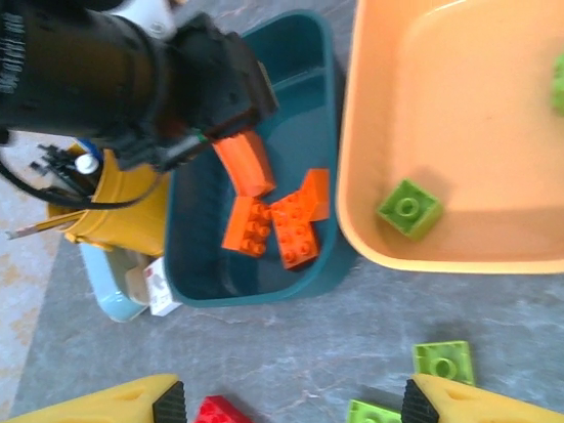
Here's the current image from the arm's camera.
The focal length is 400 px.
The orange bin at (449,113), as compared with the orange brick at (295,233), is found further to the right in the image.
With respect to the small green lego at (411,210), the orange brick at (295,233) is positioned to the left in the frame.
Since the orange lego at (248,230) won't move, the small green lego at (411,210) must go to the left in the image to meet it.
